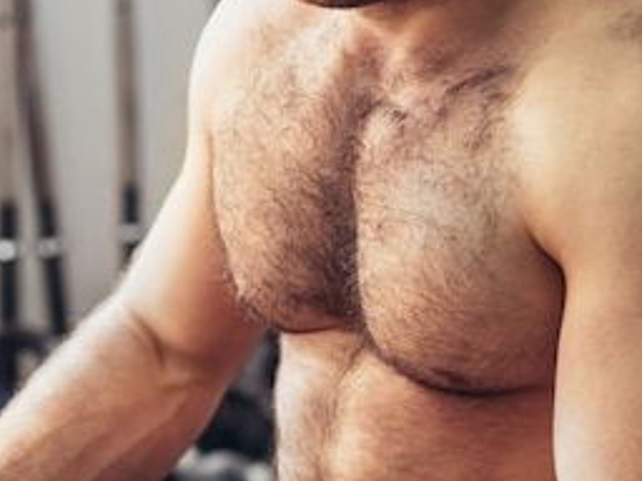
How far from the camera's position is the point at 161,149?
3.80 meters

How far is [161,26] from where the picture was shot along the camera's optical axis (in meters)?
3.73

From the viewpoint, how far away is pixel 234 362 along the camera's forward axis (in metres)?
2.07

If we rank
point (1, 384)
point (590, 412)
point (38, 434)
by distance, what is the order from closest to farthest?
1. point (590, 412)
2. point (38, 434)
3. point (1, 384)

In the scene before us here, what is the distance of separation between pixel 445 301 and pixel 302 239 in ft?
0.58

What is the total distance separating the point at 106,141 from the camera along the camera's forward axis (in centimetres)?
375

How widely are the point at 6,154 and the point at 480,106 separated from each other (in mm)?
1920

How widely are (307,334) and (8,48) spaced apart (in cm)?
171

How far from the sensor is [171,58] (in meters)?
3.76

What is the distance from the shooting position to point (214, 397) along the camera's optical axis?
6.77 feet

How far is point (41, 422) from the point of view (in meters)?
2.00

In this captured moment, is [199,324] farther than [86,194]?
No

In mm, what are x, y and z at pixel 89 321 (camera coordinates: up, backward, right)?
(-67, -2083, -191)

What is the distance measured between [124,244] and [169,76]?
0.27 meters

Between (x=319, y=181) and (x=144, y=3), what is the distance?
187cm

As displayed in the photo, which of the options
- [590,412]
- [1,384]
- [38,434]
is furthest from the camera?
[1,384]

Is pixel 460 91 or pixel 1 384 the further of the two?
pixel 1 384

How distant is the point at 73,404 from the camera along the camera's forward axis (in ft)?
6.61

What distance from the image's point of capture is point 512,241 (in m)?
1.70

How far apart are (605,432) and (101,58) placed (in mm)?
2191

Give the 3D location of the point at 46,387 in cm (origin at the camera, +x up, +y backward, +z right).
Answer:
(-12, -203, -22)

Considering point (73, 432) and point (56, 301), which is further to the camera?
point (56, 301)

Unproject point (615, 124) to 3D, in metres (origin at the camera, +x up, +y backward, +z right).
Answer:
(0.08, -1.65, 0.19)
